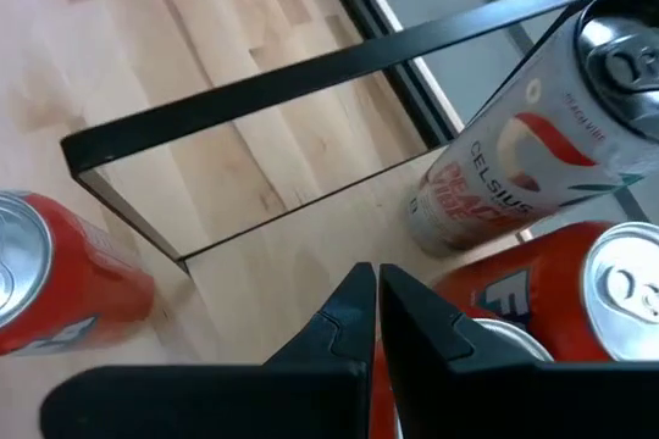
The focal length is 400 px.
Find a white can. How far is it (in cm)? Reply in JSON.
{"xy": [605, 111], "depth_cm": 10.9}
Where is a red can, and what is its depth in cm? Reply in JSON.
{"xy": [57, 290], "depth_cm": 14.7}
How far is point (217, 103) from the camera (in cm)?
10.9
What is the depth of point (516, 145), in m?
0.140
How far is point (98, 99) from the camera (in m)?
0.289
